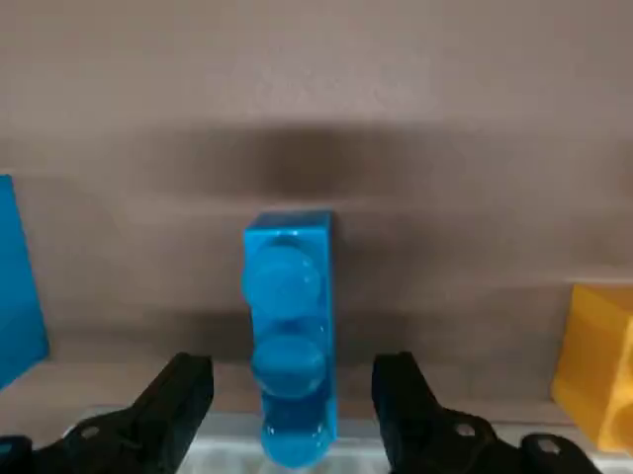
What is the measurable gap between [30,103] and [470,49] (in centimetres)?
19.2

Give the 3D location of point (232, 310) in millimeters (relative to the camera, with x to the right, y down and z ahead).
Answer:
(-43, 34, 189)

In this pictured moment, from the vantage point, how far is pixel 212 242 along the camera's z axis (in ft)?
0.593

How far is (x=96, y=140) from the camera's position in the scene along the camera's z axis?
0.561ft

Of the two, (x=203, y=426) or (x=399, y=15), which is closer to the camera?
(x=399, y=15)

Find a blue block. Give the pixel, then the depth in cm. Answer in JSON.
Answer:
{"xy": [289, 331], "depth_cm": 13.8}

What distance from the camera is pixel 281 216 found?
0.166 m

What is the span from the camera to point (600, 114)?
160 mm

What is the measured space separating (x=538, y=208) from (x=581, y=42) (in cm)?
6.9

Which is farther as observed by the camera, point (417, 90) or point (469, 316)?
point (469, 316)

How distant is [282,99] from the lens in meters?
0.164

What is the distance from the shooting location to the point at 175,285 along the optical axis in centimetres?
18.7

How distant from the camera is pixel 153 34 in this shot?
15.9 cm

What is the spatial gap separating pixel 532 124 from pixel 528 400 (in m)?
0.137

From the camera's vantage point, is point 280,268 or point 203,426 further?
point 203,426

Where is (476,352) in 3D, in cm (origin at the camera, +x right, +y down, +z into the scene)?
(7.8, 5.5, 18.9)

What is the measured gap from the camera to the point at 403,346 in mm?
190

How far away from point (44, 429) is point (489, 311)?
247 millimetres
